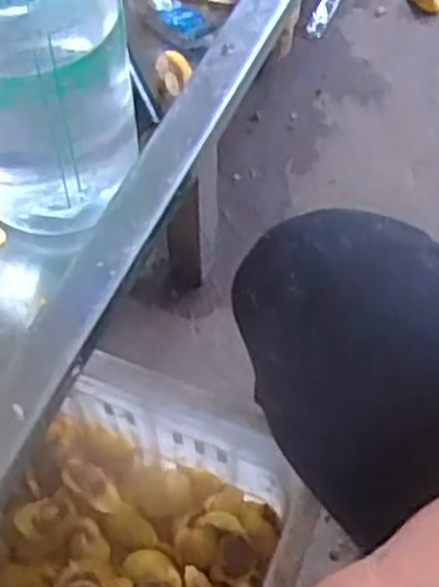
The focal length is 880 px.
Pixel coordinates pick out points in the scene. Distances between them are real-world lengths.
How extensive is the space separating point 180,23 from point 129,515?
35.2 centimetres

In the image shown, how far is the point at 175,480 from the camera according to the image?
66.4 centimetres

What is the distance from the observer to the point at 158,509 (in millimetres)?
666

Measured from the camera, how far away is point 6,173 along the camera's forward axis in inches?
17.70

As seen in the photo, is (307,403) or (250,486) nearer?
(307,403)

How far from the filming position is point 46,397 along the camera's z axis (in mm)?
385

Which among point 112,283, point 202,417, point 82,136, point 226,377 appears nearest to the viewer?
point 112,283

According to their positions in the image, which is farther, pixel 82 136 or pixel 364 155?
pixel 364 155

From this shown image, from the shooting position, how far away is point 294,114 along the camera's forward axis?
1018 mm

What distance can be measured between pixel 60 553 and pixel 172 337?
289mm

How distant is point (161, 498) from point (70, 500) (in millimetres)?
66

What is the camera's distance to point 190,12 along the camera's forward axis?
0.53 metres

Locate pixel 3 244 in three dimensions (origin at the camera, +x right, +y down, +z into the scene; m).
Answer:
(-0.117, -0.027, 0.479)

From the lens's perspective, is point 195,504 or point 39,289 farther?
point 195,504

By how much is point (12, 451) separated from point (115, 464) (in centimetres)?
32.5

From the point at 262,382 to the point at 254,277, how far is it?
0.07m

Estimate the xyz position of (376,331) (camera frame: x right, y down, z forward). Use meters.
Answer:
(0.082, 0.019, 0.459)

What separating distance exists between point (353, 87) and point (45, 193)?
673 mm

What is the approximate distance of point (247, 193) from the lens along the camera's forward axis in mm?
973

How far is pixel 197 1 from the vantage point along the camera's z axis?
20.78 inches

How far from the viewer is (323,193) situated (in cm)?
95.2

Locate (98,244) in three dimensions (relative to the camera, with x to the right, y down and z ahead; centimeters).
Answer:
(-5.7, -2.3, 41.5)

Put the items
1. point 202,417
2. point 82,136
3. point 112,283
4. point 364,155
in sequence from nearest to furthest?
point 112,283, point 82,136, point 202,417, point 364,155
